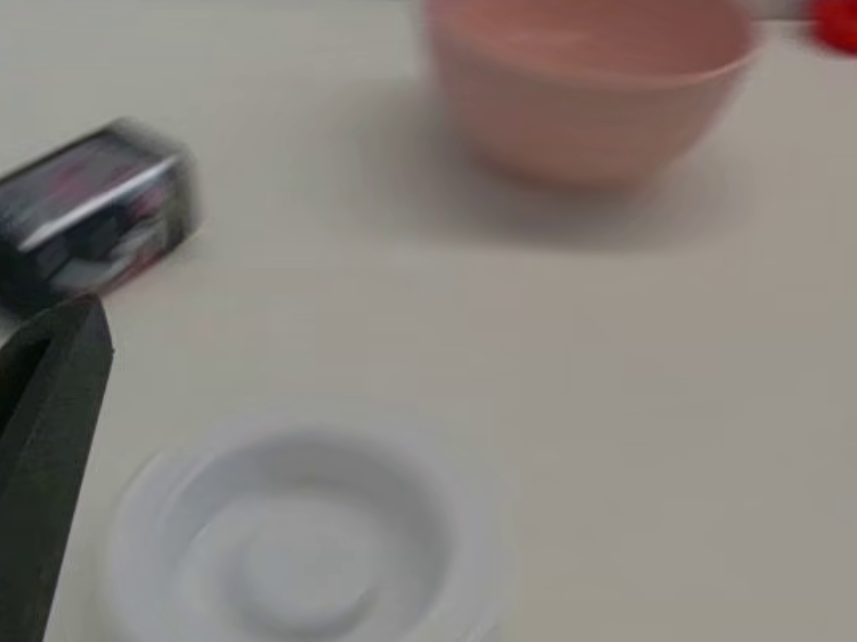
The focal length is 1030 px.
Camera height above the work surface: 250 mm
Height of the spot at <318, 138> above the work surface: 0 mm
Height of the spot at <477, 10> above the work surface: 50 mm
